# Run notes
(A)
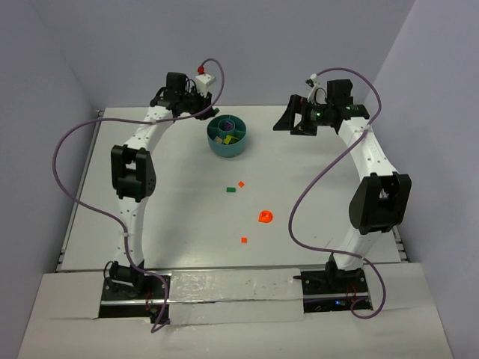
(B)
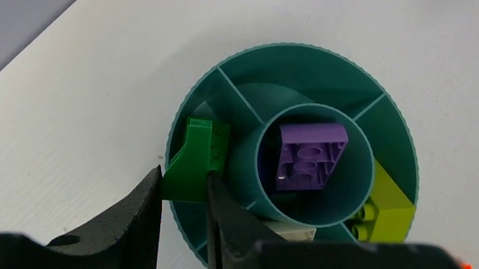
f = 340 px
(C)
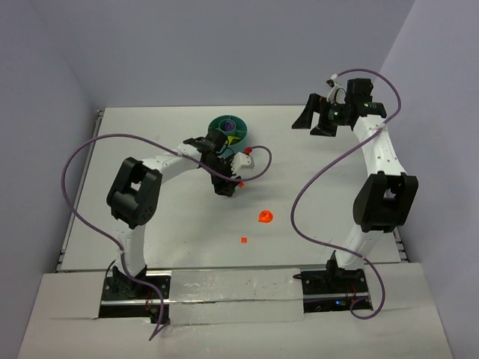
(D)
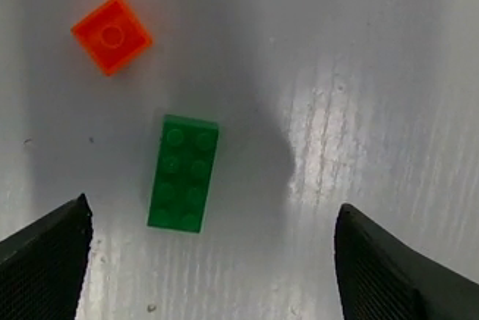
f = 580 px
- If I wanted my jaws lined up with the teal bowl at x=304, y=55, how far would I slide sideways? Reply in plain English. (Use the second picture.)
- Measured left/right from the fingertips, the teal bowl at x=304, y=55 sits 7.1 centimeters to the right.
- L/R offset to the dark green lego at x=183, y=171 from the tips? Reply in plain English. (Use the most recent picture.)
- The lateral move that lines the hand up with the dark green lego at x=183, y=171 is 0.8 centimeters to the left.
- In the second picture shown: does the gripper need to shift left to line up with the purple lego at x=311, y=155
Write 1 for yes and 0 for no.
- 0
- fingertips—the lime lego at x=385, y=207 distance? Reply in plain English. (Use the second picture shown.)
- The gap from the gripper tips to the lime lego at x=385, y=207 is around 11.0 centimeters.
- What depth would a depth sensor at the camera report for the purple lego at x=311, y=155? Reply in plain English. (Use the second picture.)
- The distance from the camera to the purple lego at x=311, y=155 is 17.7 centimeters.
